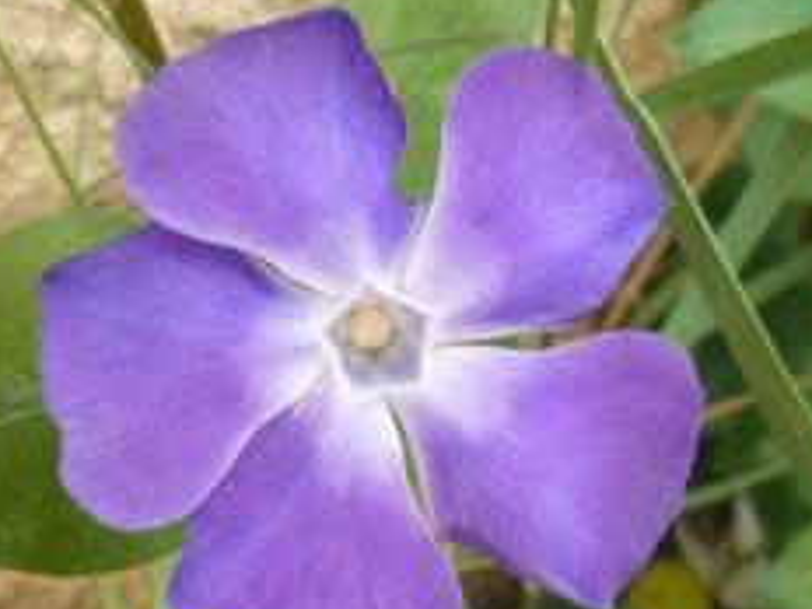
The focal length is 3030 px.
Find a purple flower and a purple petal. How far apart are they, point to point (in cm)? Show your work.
Purple flower: pixel (365, 348), depth ~ 21.1 cm
Purple petal: pixel (558, 453), depth ~ 19.9 cm
Offset in the image plane ~ 1.5 cm
Depth offset = 21.1 - 19.9 = 1.2 cm
Distance = sqrt(offset in the image plane**2 + depth offset**2) = sqrt(1.5**2 + 1.2**2) = 1.9 cm
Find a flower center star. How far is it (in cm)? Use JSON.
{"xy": [379, 341], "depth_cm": 21.1}
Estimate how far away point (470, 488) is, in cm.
20.3
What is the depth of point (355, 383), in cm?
21.0
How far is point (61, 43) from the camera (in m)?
0.22
